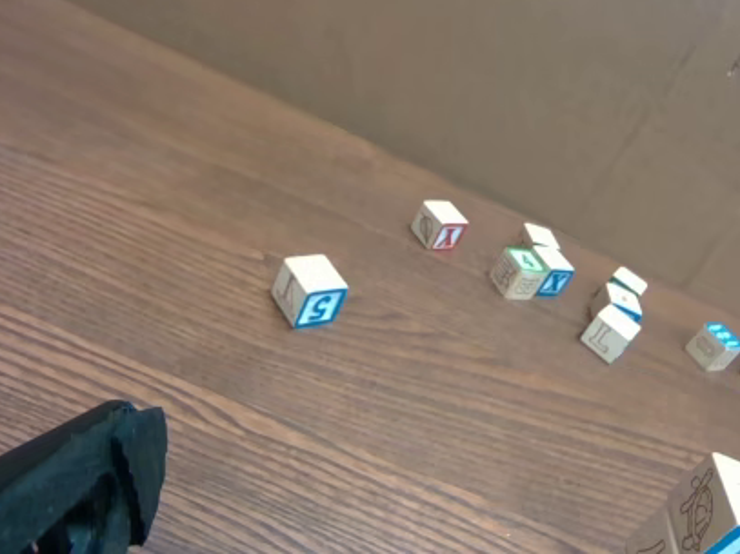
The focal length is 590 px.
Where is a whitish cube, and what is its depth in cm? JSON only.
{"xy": [520, 271], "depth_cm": 46.9}
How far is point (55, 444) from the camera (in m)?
0.075
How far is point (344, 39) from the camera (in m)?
0.591
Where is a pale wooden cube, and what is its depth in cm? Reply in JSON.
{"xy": [311, 289], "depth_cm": 33.7}
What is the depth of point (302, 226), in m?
0.443
